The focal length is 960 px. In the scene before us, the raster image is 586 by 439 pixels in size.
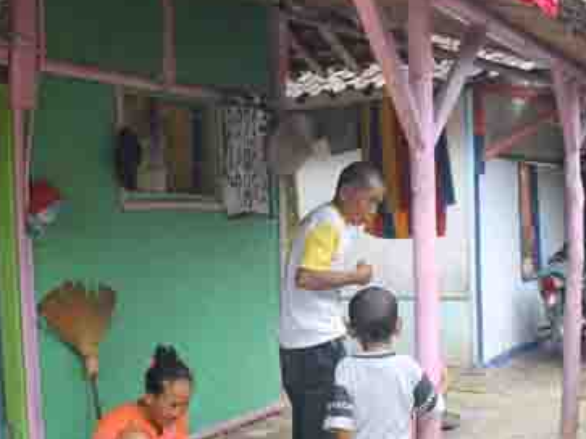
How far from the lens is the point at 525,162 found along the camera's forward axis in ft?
40.3

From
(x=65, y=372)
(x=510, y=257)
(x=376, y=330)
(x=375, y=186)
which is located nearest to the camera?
(x=376, y=330)

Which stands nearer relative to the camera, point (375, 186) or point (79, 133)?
point (375, 186)

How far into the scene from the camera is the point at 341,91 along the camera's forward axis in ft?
32.5

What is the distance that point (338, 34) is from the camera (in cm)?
862

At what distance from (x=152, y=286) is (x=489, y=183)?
5935mm

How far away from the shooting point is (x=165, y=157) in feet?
20.9

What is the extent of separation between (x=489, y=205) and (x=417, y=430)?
7187mm

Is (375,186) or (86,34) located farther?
(86,34)

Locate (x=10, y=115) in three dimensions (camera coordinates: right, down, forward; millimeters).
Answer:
(-1434, -527, 4877)

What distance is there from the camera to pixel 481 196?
34.8ft

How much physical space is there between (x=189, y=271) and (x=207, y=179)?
2.45 feet

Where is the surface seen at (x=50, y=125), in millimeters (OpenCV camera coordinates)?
(-1316, -512, 5223)

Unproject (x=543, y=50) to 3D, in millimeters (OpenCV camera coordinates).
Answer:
(1476, -992, 5753)

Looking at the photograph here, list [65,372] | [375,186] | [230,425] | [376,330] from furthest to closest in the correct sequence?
1. [230,425]
2. [65,372]
3. [375,186]
4. [376,330]

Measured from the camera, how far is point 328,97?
10.1 meters

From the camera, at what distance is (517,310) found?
461 inches

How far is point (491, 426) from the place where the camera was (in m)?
7.23

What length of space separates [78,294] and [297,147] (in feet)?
8.08

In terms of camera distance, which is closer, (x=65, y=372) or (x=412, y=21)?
(x=412, y=21)

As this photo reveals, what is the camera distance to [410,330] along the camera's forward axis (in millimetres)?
10656

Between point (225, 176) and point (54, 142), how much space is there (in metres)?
1.66

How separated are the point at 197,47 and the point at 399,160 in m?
1.91
